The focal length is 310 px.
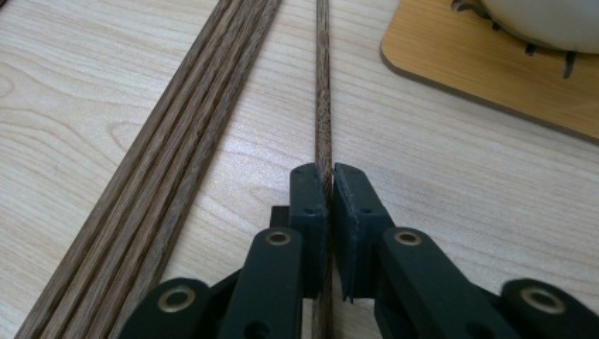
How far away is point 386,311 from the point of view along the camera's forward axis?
0.07m

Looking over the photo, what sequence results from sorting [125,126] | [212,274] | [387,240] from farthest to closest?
[125,126] > [212,274] > [387,240]

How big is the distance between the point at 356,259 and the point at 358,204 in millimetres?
14

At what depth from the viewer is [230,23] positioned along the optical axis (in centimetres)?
14.1

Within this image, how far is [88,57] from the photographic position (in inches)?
5.57

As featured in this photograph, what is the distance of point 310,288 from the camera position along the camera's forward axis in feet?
0.26

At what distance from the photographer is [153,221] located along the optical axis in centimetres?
11.2

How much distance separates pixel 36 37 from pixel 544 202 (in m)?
0.23

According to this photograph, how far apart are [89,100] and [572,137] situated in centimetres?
19.9

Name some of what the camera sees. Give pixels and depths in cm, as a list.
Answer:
- single dark wooden chopstick [322,85]: 13.0 cm

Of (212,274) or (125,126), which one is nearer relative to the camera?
(212,274)

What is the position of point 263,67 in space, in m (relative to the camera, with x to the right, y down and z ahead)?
(-0.015, -0.045, 0.135)

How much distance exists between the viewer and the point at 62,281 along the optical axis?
0.11m

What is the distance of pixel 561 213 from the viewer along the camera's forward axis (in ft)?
0.36

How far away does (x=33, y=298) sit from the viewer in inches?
4.27

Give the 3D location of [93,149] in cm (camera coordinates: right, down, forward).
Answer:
(-8.5, -0.8, 12.6)

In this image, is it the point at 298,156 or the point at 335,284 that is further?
the point at 298,156

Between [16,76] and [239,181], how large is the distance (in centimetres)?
11.8
